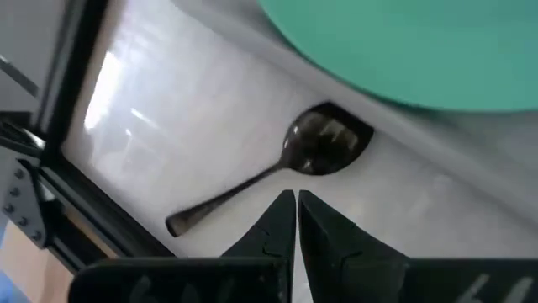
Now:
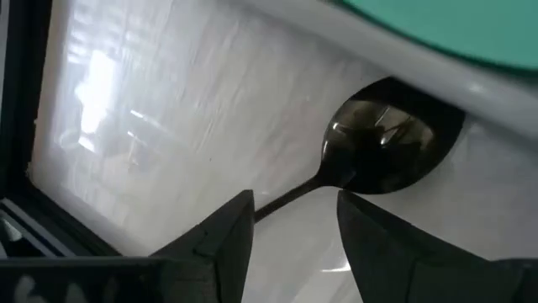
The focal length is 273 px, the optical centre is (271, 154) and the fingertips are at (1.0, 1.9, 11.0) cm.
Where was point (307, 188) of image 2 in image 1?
[274, 170]
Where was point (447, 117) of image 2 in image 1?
[365, 128]
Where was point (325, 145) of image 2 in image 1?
[286, 140]
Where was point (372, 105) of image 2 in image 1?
[321, 119]
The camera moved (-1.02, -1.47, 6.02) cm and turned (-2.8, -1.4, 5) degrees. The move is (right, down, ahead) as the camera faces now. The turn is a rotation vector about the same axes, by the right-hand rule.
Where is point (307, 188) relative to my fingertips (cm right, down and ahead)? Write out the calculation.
In image 1: (274, 170)
Lens distortion: small
Corrected for the turn = (274, 170) rotated by (2.8, 1.4, -5) degrees = (281, 156)
Shift in y = 156 - 188 = -32 px
Pixels from centre = 156 - 154 = 2 px
Depth = (focal length × move down - pixels from centre × move ahead) / shift = (273 × (-1.47) - 2 × 6.02) / (-32) = (-401.31 - 12.04) / (-32) = -413.35 / (-32) = 12.9 cm
Right of the camera = (x - centre x) × depth / focal length = (307 - 271) × 12.9 / 273 = 1.7 cm
Down from the camera = (y - centre y) × depth / focal length = (188 - 154) × 12.9 / 273 = 1.6 cm
From the fingertips = (right, down, depth) - fingertips = (1.7, 1.6, 12.9) - (1.0, 1.9, 11.0) = (0.7, -0.3, 1.9) cm
Between the fingers? no
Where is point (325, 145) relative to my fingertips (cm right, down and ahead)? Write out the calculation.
In image 1: (286, 140)
Lens distortion: small
Corrected for the turn = (286, 140) rotated by (2.8, 1.4, -5) degrees = (291, 125)
Shift in x = 291 - 325 = -34 px
Pixels from centre = 291 - 271 = 20 px
Depth = (focal length × move right - pixels from centre × move ahead) / shift = (273 × (-1.02) - 20 × 6.02) / (-34) = (-278.46 - 120.4) / (-34) = -398.86 / (-34) = 11.7 cm
Right of the camera = (x - centre x) × depth / focal length = (325 - 271) × 11.7 / 273 = 2.3 cm
Down from the camera = (y - centre y) × depth / focal length = (145 - 154) × 11.7 / 273 = -0.4 cm
From the fingertips = (right, down, depth) - fingertips = (2.3, -0.4, 11.7) - (1.0, 1.9, 11.0) = (1.3, -2.3, 0.7) cm
Between the fingers? no
